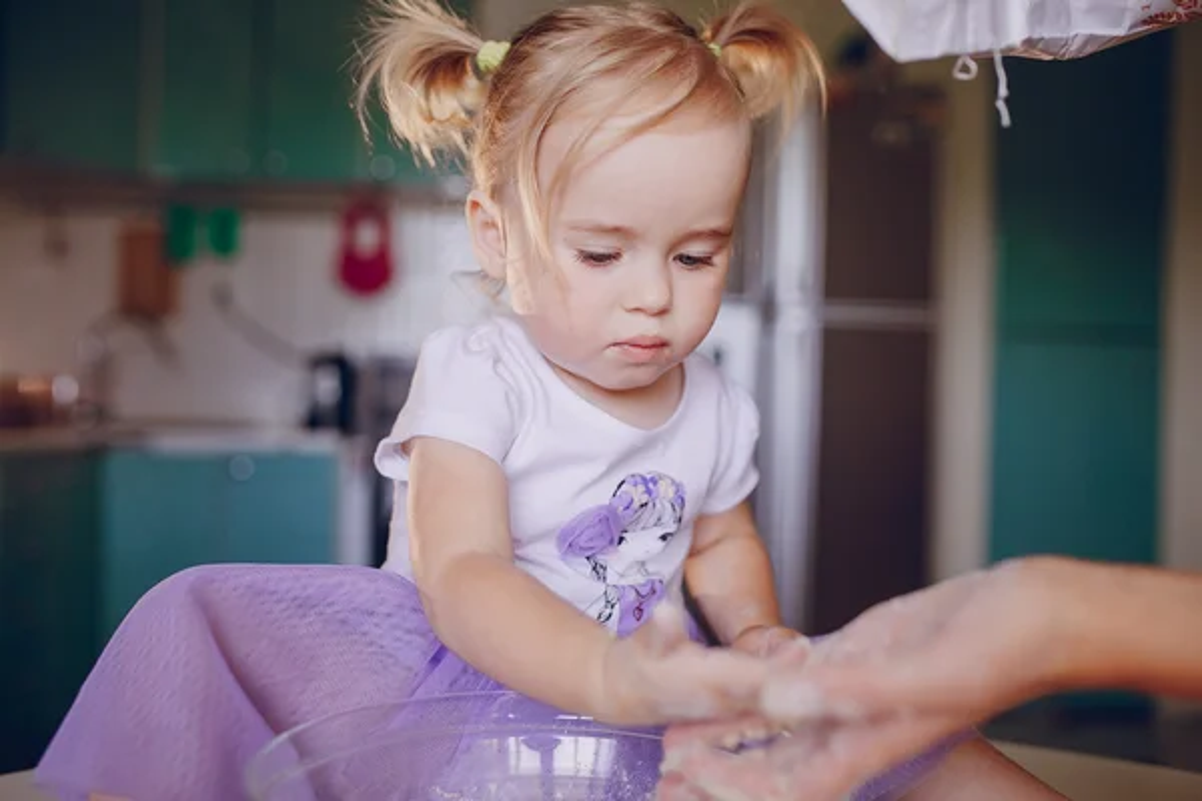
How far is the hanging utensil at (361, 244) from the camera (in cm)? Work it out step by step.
Opposite edges: (365, 193), (364, 296)
True span ≈ 29.4 cm
Apparent span = sqrt((365 - 364)^2 + (296 - 193)^2) = 103 px
Focal length ≈ 1280 px
Distance from the camera = focal length * true span / apparent span = 1280 * 29.4 / 103 = 365.4 cm
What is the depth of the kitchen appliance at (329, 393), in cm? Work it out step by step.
Opposite edges: (335, 351), (328, 429)
True span ≈ 20.5 cm
Apparent span = sqrt((335 - 328)^2 + (429 - 351)^2) = 78 px
Distance from the camera = focal length * true span / apparent span = 1280 * 20.5 / 78 = 336.4 cm
